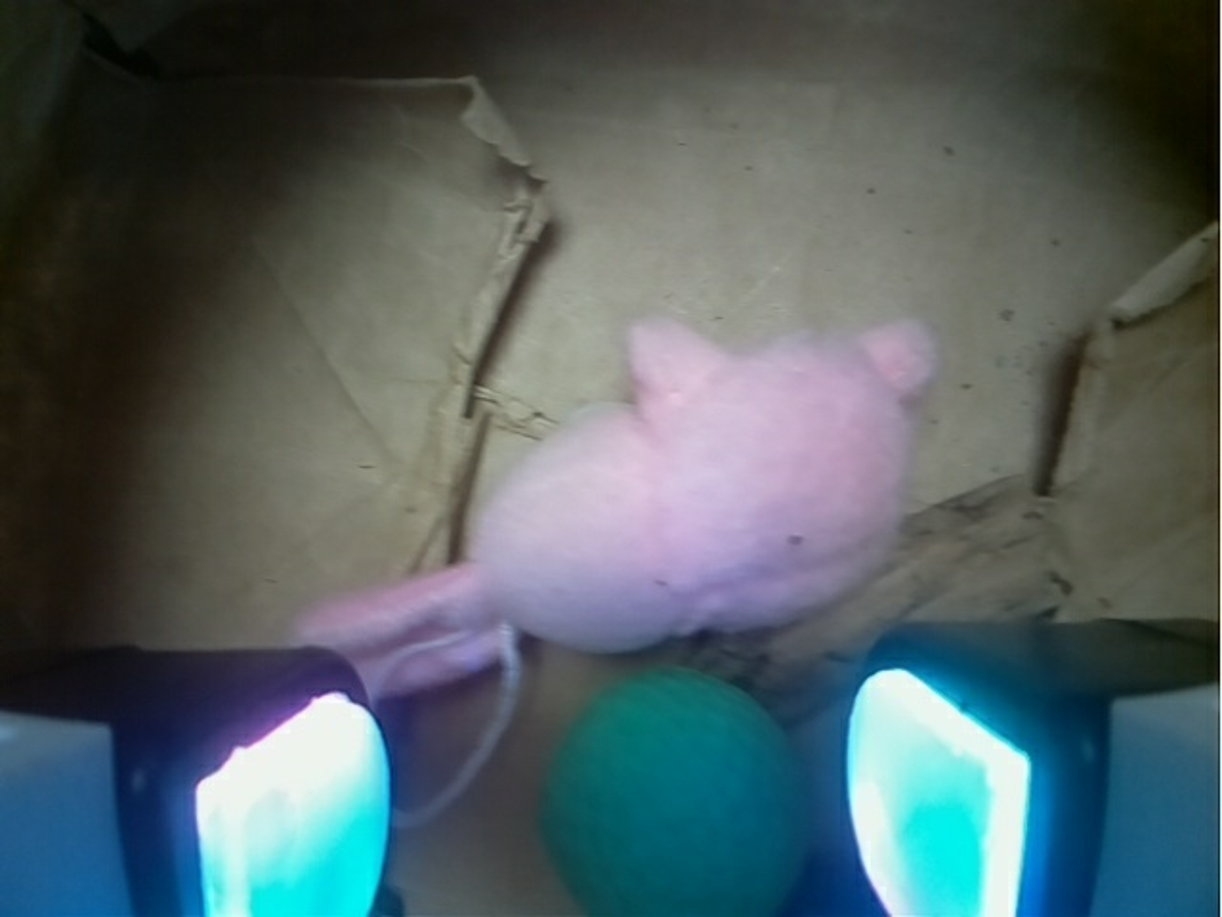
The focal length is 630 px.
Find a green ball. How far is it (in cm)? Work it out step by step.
Location: (667, 793)
Opposite edges: (545, 792), (802, 792)
Span in pixels = 802 - 545 = 257 px
Real span ≈ 3.7 cm
Distance from the camera = focal length × real span / span in pixels = 630 × 3.7 / 257 = 9.1 cm
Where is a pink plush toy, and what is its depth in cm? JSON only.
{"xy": [709, 509], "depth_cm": 7.9}
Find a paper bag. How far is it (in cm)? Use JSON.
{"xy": [285, 285], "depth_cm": 12.1}
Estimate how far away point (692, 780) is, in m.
0.083
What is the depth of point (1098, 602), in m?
0.102
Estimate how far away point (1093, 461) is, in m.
0.100
